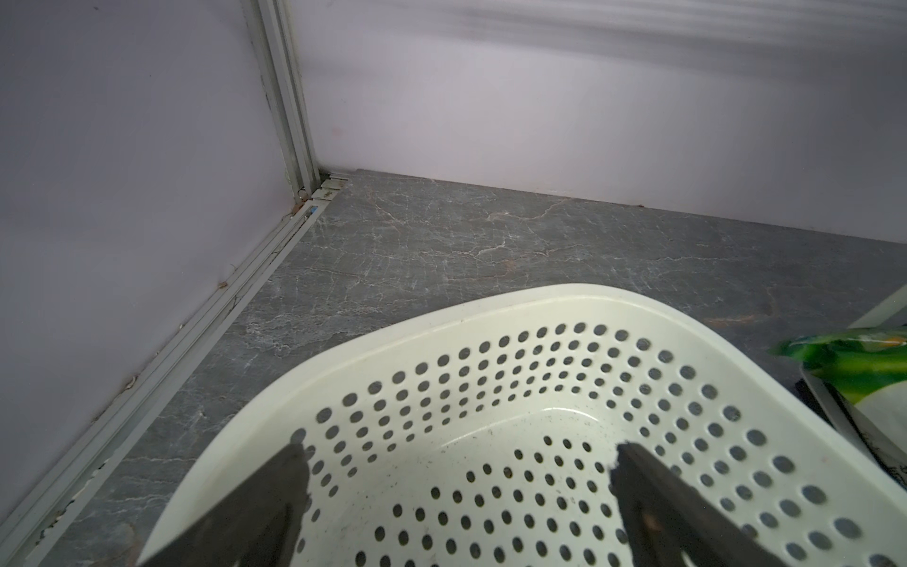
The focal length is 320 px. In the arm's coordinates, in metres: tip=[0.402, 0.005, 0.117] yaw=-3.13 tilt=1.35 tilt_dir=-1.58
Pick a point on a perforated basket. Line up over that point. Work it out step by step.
Perforated basket: at (461, 420)
Going straight down, the gripper lands at: (443, 551)
Error right in the image ≈ 0.009 m
Error up in the image ≈ 0.056 m
Image right, in the arm's axes = (cos(yaw), sin(yaw)) = (cos(-3.13), sin(-3.13)) = (-1.000, -0.012)
Image up, in the arm's axes = (-sin(yaw), cos(yaw)) = (0.012, -1.000)
Move = error right * image right + error up * image up = 0.009 * (-1.000, -0.012) + 0.056 * (0.012, -1.000) = (-0.008, -0.056) m
Target = tip + move = (0.402, 0.005) + (-0.008, -0.056) = (0.394, -0.051) m
Distance to move = sqrt((-0.008)^2 + (-0.056)^2) = 0.057 m
Lined up before moving (within 0.02 m)? 0.057 >= 0.02, so no
